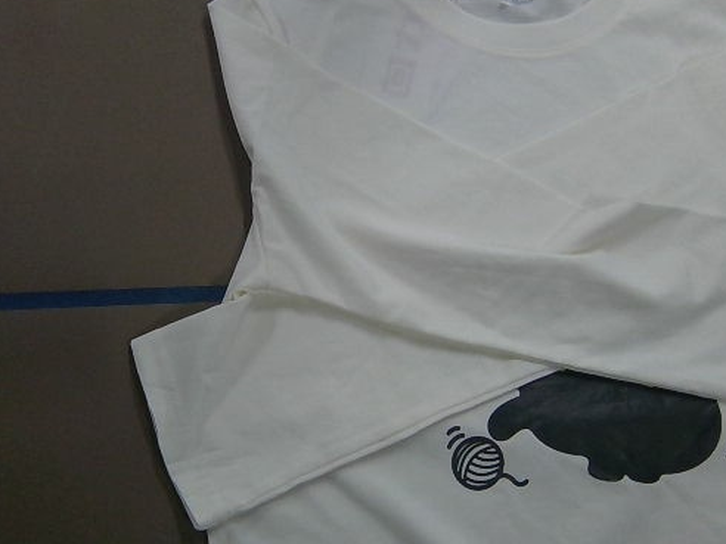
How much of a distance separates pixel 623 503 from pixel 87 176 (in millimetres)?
377

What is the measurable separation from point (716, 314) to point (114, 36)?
0.43m

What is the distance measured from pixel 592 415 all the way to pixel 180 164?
0.976 ft

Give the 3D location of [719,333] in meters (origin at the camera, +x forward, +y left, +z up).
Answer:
(0.457, -0.230, -0.040)

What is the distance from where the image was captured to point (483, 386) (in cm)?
41.8

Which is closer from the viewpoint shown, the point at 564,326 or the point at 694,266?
the point at 564,326

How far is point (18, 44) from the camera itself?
0.43m

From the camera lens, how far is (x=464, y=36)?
0.49 m

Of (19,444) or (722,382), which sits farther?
(722,382)

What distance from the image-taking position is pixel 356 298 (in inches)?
16.48

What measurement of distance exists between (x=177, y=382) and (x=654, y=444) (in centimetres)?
29.0

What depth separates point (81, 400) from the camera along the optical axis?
0.38 metres

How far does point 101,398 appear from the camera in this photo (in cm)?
37.7

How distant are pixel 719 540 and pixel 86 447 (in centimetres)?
37.4

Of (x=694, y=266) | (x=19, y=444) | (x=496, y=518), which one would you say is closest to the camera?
(x=19, y=444)

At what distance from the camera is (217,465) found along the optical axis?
37.6cm

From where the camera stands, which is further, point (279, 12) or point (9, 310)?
point (279, 12)

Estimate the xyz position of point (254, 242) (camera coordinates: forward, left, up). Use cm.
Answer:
(41.8, 6.6, 1.8)

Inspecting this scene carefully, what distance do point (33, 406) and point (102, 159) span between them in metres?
0.15

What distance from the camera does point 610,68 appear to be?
0.51m

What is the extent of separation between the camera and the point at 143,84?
1.428 ft

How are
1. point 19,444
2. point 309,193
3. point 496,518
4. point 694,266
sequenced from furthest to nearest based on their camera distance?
point 694,266 > point 309,193 > point 496,518 > point 19,444

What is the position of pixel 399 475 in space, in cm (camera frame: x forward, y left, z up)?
(39.5, -2.1, -11.7)
